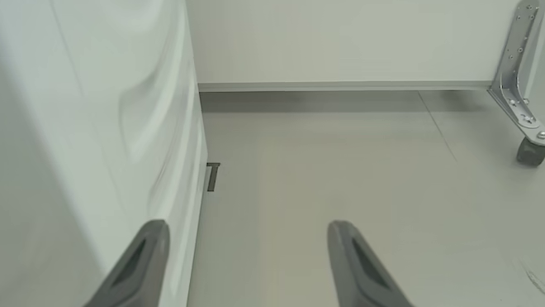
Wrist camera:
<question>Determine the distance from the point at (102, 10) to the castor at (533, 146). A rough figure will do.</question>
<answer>69 centimeters</answer>
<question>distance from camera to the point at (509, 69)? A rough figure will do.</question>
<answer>79 centimeters</answer>
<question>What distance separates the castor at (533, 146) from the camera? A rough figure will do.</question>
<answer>70 centimeters</answer>
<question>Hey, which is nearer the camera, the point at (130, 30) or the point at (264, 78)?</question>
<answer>the point at (130, 30)</answer>
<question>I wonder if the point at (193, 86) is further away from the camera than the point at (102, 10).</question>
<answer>yep</answer>
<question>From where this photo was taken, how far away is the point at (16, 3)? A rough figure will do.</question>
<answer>17 centimeters</answer>
